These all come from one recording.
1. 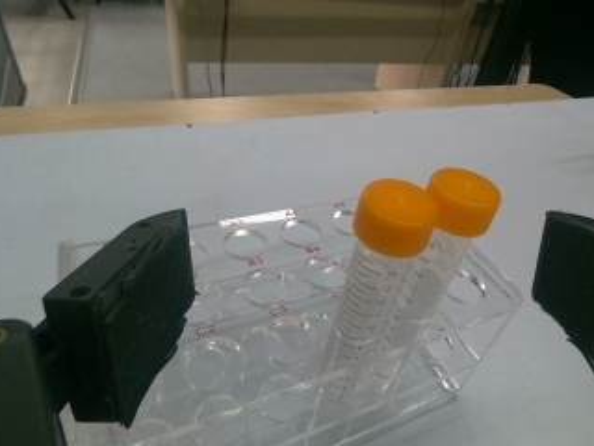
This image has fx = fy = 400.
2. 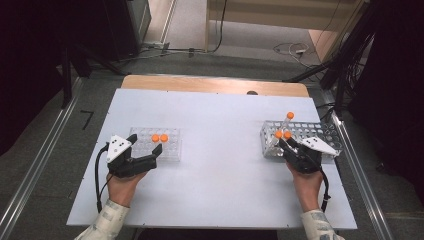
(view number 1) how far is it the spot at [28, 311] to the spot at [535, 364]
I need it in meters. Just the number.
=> 0.266
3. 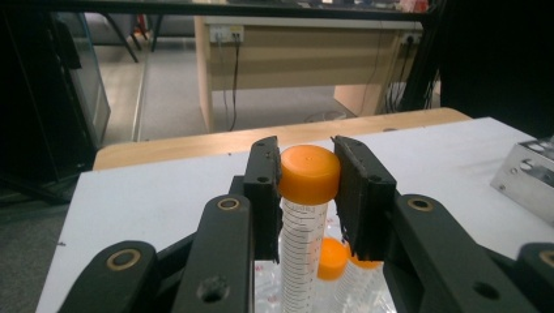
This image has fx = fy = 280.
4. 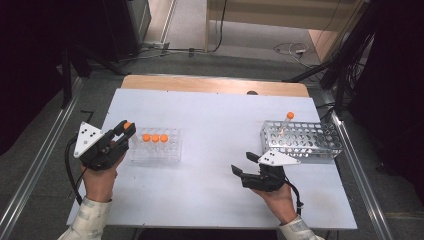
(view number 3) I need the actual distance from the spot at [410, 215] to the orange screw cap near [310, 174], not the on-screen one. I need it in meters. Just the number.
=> 0.036
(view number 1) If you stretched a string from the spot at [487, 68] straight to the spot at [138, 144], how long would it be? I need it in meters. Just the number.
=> 1.460
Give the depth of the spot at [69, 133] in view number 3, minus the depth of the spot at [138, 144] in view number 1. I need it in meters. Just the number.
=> 0.892
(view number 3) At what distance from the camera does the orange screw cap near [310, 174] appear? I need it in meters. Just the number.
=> 0.094
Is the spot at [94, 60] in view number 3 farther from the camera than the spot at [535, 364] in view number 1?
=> yes
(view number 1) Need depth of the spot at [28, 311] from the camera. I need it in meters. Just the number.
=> 0.210
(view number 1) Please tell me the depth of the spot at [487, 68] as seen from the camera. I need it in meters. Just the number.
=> 1.433
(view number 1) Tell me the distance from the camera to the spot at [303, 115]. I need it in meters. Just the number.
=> 0.457
